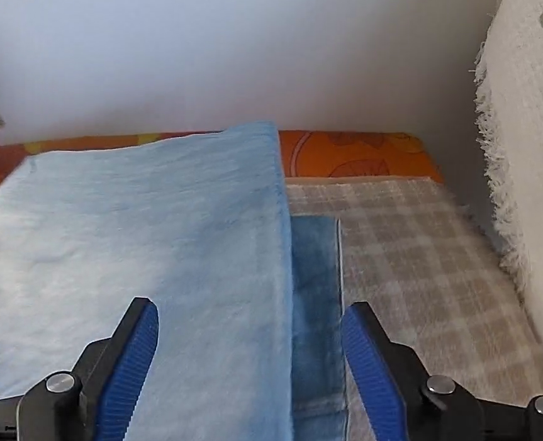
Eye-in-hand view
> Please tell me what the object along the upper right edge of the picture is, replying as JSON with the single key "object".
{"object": "white cloth with a frayed edge"}
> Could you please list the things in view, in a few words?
Blue cloths, checked beige cloth, orange patterned cloth, fringed white cloth, black gripper fingers
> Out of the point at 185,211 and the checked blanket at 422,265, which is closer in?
the point at 185,211
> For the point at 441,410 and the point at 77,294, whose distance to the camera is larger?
the point at 77,294
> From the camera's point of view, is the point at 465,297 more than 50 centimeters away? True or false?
false
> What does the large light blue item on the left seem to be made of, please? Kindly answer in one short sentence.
It seems to be made of woven fabric, perhaps denim or cotton.
